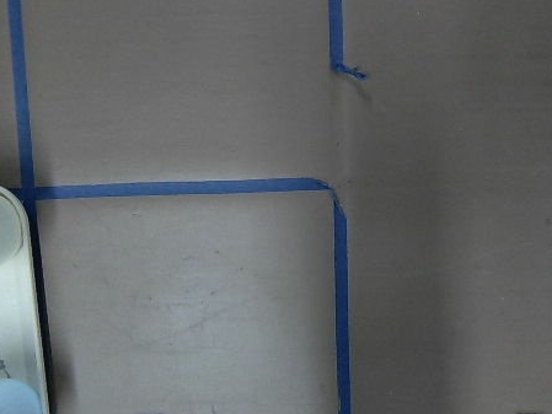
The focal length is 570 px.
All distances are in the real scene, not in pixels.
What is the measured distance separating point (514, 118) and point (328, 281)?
188mm

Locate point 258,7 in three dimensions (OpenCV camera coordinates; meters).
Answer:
(-0.013, -0.148, 0.429)

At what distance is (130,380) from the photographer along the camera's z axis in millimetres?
458

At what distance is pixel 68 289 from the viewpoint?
0.455m

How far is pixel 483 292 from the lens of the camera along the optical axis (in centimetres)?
43.7

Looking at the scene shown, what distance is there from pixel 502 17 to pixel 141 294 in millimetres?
346

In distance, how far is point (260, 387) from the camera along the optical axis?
453 mm

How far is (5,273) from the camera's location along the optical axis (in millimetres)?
456

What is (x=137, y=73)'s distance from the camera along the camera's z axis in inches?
17.24

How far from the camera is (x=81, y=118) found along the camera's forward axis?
0.443 meters

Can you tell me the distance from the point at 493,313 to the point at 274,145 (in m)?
0.215

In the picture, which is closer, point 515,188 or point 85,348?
point 515,188

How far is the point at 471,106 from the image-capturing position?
42.7 cm

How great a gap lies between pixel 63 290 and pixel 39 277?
2.1 centimetres

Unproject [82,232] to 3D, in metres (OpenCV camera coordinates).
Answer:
(-0.150, 0.020, 0.451)

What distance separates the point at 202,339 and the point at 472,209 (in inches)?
9.23

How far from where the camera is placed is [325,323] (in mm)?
446

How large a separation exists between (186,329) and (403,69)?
10.32 inches

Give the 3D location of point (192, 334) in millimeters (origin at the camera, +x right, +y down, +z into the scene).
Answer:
(-66, 101, 452)
